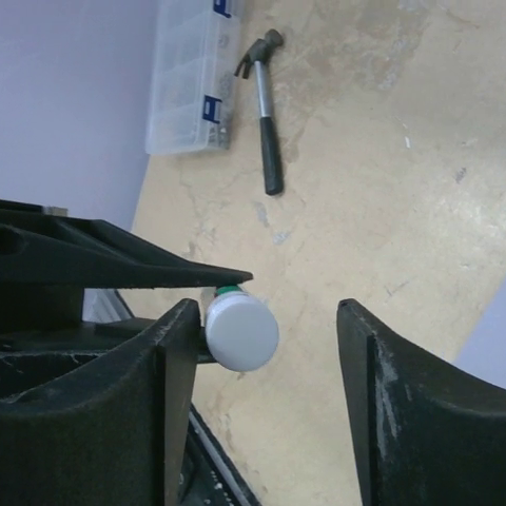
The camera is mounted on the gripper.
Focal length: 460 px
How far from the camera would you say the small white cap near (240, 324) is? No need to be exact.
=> 13cm.
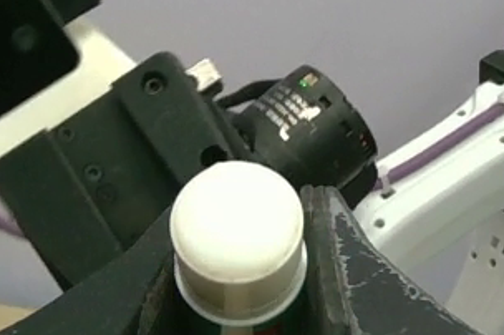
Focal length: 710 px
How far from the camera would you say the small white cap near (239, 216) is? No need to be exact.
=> 10cm.
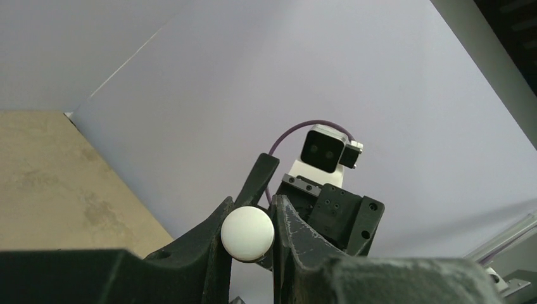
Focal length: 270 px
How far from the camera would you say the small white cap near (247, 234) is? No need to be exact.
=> 9cm.
